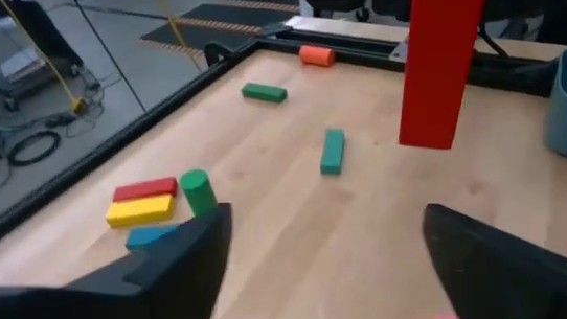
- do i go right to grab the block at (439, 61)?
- Yes.
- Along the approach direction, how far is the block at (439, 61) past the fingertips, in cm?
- 5.0 centimetres.
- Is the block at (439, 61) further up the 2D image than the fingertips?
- Yes.
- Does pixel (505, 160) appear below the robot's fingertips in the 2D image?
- No.
